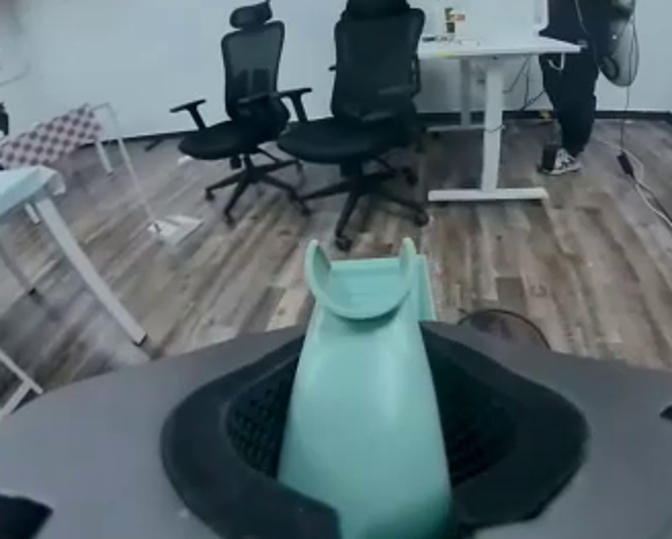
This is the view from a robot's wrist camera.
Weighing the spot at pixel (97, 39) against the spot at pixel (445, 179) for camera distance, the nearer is the spot at pixel (445, 179).
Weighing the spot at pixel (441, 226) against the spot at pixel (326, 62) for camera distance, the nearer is the spot at pixel (441, 226).
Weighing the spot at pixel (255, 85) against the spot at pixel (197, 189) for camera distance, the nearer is the spot at pixel (255, 85).
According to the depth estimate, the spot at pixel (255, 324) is 1.20 meters from the camera.
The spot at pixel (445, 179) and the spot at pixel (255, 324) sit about 1.25 meters from each other.
